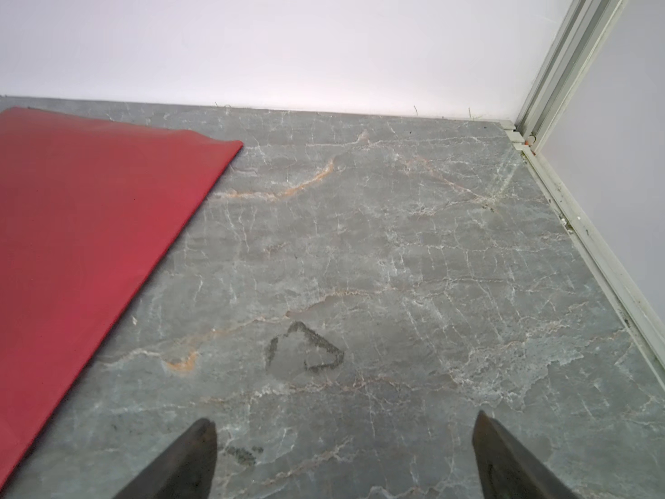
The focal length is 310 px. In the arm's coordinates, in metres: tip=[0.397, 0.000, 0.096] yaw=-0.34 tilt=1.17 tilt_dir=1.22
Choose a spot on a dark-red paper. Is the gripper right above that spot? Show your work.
Dark-red paper: at (52, 204)
Spot straight below the gripper: (335, 477)
Gap right in the image ≈ -0.241 m
Gap up in the image ≈ 0.182 m
Image right, in the arm's axes = (cos(yaw), sin(yaw)) = (cos(-0.34), sin(-0.34)) = (0.943, -0.333)
Image up, in the arm's axes = (-sin(yaw), cos(yaw)) = (0.333, 0.943)
Move = gap right * image right + gap up * image up = -0.241 * (0.943, -0.333) + 0.182 * (0.333, 0.943) = (-0.167, 0.252) m
New position = tip + move = (0.397, 0.000) + (-0.167, 0.252) = (0.230, 0.252) m
Distance to move = sqrt((-0.167)^2 + 0.252^2) = 0.302 m
Lined up (within 0.02 m)? 0.302 >= 0.02, so no
